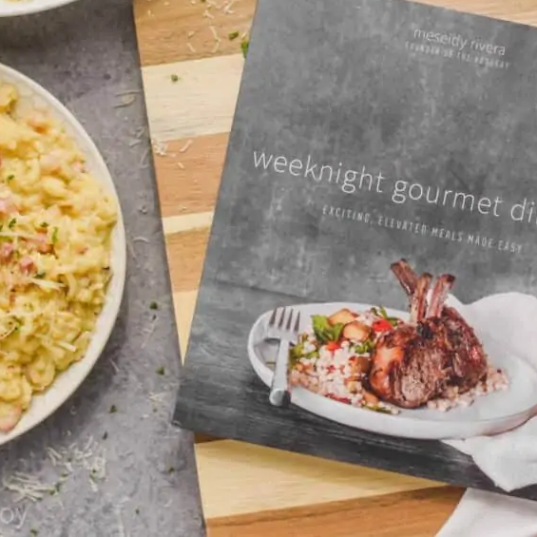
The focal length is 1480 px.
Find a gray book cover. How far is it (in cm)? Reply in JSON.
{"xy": [421, 239], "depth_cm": 76.0}
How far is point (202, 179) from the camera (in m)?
0.764
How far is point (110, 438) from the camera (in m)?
0.778
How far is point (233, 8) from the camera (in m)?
0.768
